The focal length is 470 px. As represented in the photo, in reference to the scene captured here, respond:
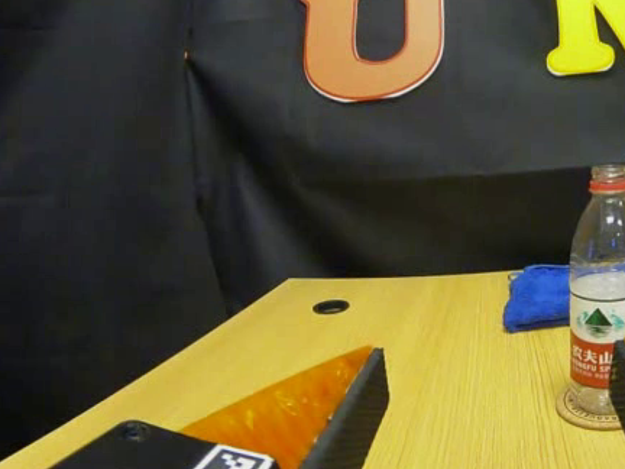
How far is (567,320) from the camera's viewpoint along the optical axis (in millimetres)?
448

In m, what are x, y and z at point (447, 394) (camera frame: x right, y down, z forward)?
(0.105, 0.163, 0.376)

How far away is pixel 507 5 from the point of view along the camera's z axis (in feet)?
1.959

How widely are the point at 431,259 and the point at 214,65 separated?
581 millimetres

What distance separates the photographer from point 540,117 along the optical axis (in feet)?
1.961

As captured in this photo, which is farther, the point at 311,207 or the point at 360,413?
the point at 311,207

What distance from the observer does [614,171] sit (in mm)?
256

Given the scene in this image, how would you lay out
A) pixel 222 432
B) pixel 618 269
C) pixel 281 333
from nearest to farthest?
pixel 222 432
pixel 618 269
pixel 281 333

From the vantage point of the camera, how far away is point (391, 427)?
345mm

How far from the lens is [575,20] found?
0.540m

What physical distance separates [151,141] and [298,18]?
376 millimetres

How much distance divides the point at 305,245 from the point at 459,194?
31.7cm

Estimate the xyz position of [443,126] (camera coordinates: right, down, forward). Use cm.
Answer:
(19.9, -19.0, 67.7)

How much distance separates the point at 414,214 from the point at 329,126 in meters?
0.223

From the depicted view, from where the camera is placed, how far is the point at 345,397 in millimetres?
125

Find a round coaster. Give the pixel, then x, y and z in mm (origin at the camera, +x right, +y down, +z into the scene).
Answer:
(589, 419), at (184, 167, 276)

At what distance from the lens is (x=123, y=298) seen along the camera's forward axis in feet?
2.578

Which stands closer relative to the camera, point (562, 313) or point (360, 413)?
point (360, 413)

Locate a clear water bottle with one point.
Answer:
(608, 280)
